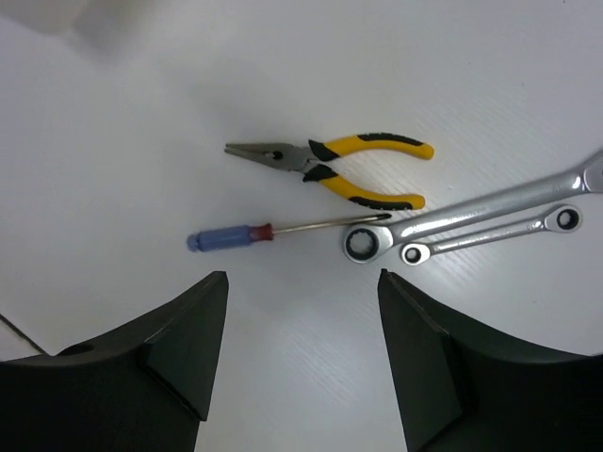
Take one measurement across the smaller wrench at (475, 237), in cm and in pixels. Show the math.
Actual span ~ 13.6 cm
Opposite edges: (401, 253), (581, 215)
Span in pixels = sqrt((581 - 401)**2 + (253 - 215)**2) = 184 px
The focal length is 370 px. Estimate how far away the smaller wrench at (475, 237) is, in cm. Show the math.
Distance from the camera = focal length * actual span / span in pixels = 370 * 13.6 / 184 = 27.3 cm
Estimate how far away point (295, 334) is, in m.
0.319
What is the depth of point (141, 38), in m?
0.308
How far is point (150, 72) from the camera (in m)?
0.310
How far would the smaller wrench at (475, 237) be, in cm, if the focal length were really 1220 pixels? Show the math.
Distance from the camera = focal length * actual span / span in pixels = 1220 * 13.6 / 184 = 90.2 cm
